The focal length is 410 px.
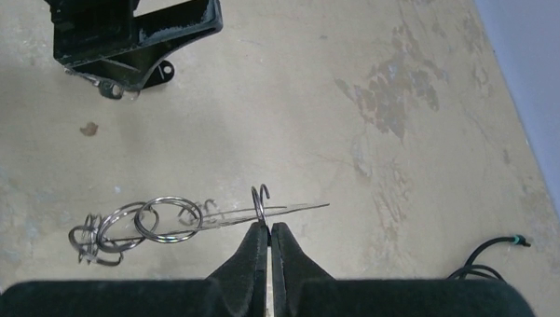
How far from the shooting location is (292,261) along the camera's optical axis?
0.098m

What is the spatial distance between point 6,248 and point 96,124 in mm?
114

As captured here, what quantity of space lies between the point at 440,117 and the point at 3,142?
49.9 centimetres

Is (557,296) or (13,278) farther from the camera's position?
(557,296)

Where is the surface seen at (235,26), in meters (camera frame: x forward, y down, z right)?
(0.424, -0.140, -0.047)

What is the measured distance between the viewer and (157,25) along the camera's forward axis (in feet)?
0.740

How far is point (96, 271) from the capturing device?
31.9 centimetres

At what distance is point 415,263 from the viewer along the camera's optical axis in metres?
0.480

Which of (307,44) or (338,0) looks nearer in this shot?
(307,44)

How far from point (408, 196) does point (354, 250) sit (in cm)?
10.8

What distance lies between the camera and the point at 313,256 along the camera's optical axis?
16.35 inches

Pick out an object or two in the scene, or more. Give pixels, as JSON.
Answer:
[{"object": "keyring", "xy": [154, 225]}]

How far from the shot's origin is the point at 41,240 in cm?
30.5

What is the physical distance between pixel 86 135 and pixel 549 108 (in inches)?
26.23

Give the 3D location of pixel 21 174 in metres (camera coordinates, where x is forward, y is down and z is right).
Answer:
(0.307, 0.012, -0.198)

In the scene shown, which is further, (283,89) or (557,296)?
(557,296)

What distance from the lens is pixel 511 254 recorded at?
568mm

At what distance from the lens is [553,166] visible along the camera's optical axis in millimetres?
648
